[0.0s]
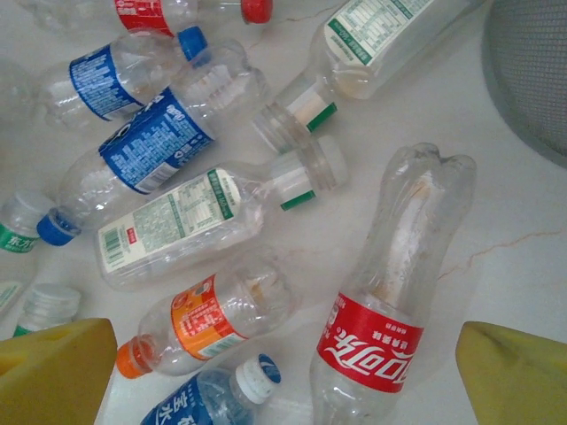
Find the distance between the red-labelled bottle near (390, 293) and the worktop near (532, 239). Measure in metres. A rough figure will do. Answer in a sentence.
I get 0.12 metres.
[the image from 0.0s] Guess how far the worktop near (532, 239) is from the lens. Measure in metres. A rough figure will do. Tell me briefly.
Estimated at 0.26 metres.
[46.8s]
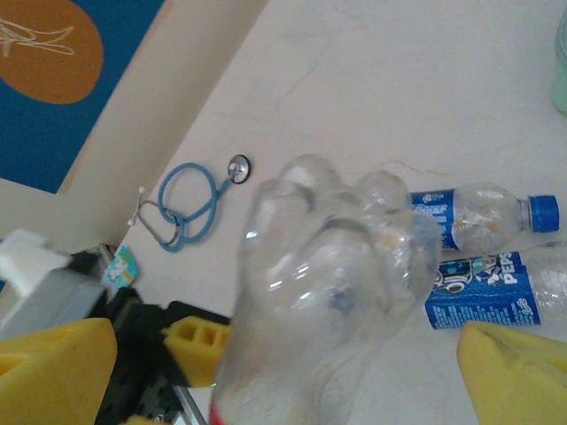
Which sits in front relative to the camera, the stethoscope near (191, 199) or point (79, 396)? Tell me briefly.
point (79, 396)
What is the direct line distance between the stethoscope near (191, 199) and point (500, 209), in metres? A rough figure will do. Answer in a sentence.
It comes to 0.46 metres.
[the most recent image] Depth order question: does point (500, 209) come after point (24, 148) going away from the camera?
No
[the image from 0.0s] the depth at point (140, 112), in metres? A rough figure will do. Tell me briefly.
About 0.28 metres from the camera.
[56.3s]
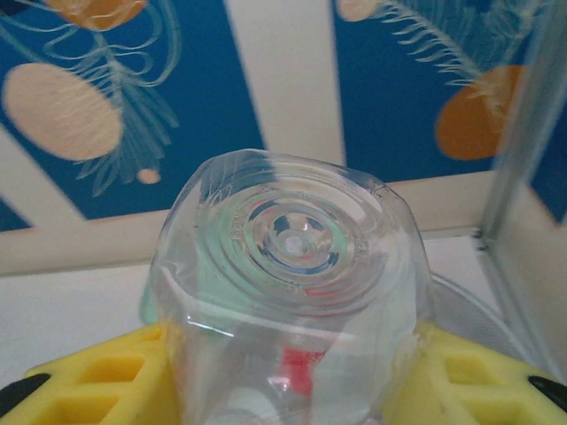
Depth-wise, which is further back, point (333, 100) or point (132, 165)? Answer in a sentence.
Point (132, 165) is more distant.
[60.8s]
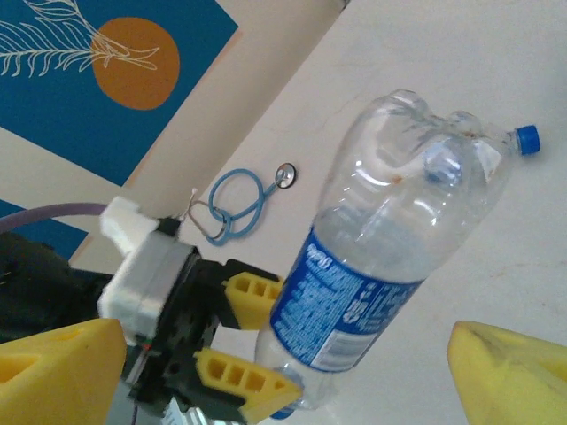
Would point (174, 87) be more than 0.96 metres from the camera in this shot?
No
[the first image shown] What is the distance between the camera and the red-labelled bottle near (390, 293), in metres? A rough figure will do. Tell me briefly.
0.22 metres.
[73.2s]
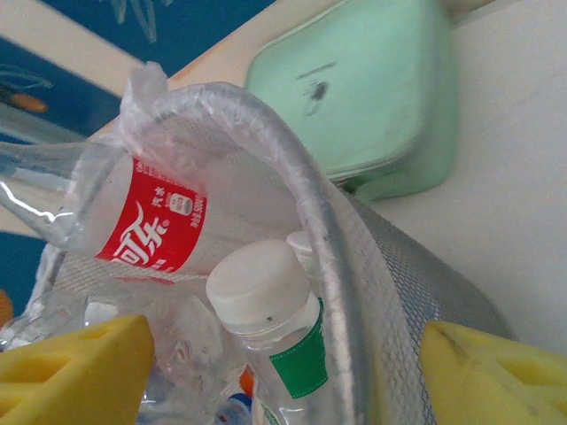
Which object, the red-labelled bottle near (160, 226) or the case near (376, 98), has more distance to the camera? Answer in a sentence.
The case is the farther one.
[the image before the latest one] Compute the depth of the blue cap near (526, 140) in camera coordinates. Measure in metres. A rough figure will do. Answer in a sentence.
That's 0.36 metres.
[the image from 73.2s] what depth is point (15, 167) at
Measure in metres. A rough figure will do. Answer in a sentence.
It's roughly 0.14 metres from the lens.
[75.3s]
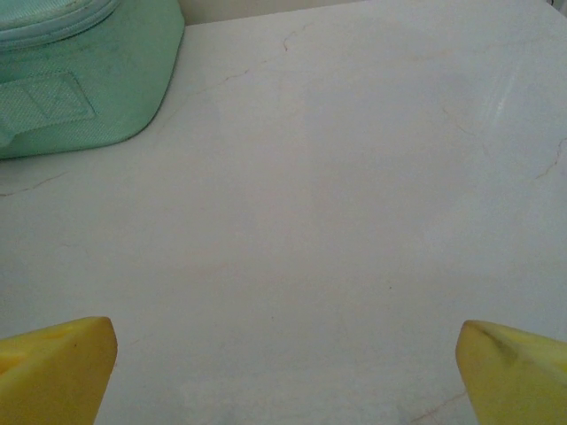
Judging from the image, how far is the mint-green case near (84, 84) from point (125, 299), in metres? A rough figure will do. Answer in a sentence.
It comes to 0.14 metres.
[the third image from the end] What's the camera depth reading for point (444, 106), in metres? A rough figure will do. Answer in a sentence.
I'd estimate 0.48 metres.
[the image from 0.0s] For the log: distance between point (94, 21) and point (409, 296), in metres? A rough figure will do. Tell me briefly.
About 0.40 metres.
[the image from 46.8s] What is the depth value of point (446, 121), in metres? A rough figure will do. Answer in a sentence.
I'd say 0.38 metres.
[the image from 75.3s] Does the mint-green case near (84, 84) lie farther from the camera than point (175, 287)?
Yes
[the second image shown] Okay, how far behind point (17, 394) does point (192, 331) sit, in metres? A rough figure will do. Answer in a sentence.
The gap is 0.14 metres.
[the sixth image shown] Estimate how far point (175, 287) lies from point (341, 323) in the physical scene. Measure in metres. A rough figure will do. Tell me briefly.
Around 0.08 metres.
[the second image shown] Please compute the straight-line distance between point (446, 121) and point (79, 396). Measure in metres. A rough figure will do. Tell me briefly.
approx 0.40 metres
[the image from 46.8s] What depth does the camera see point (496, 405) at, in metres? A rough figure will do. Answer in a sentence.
I'd say 0.08 metres.
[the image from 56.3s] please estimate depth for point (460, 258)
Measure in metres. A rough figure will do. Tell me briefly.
Maybe 0.64 metres.
